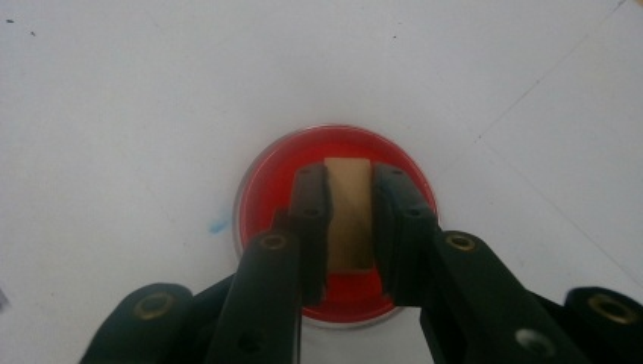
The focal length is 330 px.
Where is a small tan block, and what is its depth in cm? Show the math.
Pixel: (349, 213)
Edges: (348, 158), (350, 273)
Size in the image = sqrt((350 - 348)^2 + (273 - 158)^2) = 115 px
Real size ≈ 3.6 cm
Depth = focal length * real size / size in the image = 330 * 3.6 / 115 = 10.3 cm
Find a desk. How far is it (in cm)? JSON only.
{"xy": [114, 114], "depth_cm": 14.6}
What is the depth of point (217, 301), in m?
0.068
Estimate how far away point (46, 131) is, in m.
0.140
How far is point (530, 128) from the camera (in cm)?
16.6
